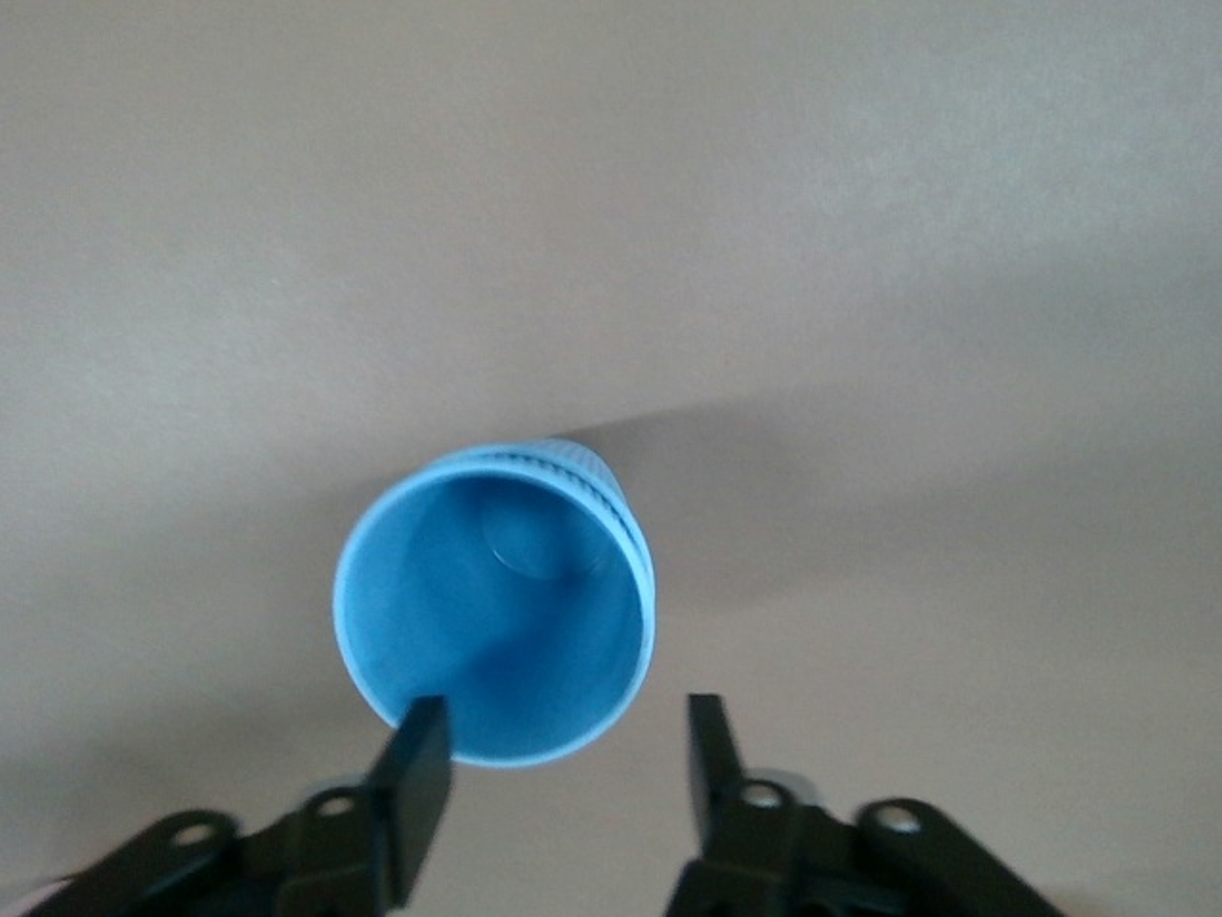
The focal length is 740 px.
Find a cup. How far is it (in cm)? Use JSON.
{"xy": [493, 577], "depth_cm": 28.8}
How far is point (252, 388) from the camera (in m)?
0.312
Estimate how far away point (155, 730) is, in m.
0.348
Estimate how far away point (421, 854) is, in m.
0.133
